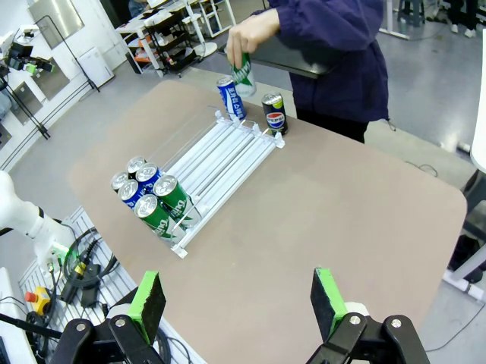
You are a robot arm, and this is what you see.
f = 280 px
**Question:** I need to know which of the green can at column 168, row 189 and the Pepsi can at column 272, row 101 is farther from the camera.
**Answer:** Pepsi can

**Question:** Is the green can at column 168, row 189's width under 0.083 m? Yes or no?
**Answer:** Yes.

